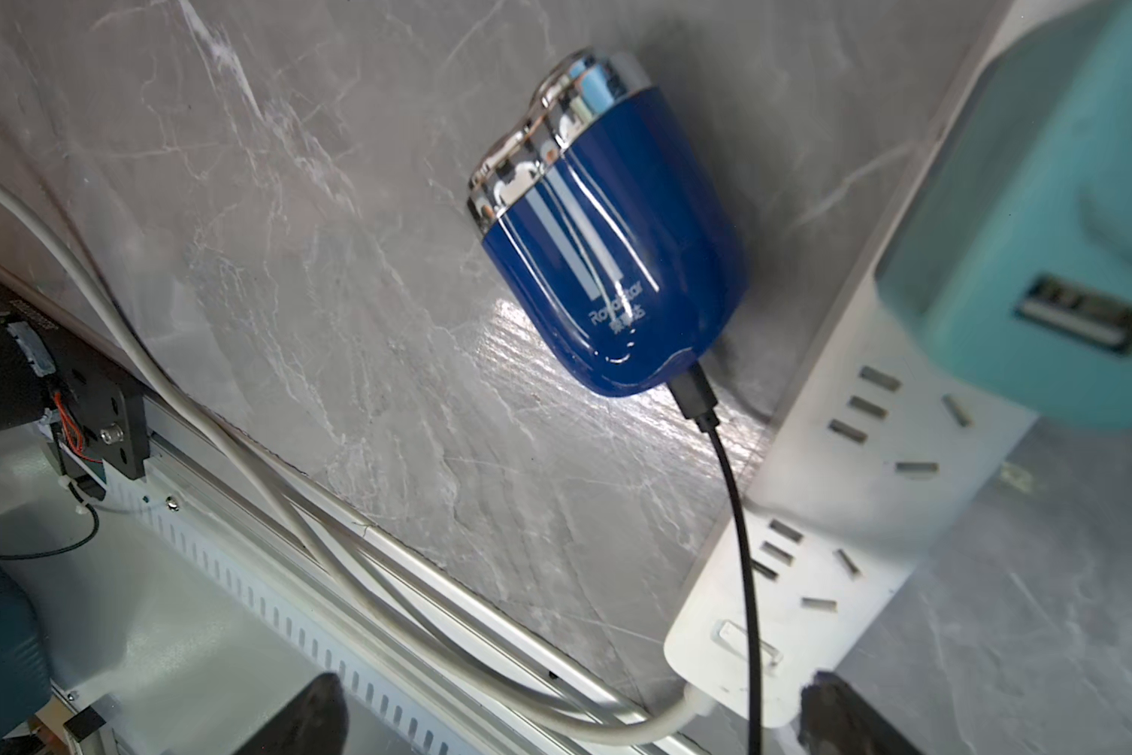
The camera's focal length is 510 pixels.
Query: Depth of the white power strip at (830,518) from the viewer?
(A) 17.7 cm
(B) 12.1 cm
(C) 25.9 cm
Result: (B) 12.1 cm
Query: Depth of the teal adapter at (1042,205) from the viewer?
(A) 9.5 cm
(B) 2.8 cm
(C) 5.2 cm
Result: (C) 5.2 cm
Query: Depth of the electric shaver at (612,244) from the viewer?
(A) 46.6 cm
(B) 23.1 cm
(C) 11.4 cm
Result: (C) 11.4 cm
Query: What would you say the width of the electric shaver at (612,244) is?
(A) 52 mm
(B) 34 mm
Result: (A) 52 mm
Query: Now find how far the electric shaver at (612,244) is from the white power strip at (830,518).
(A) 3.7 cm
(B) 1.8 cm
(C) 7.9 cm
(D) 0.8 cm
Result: (C) 7.9 cm
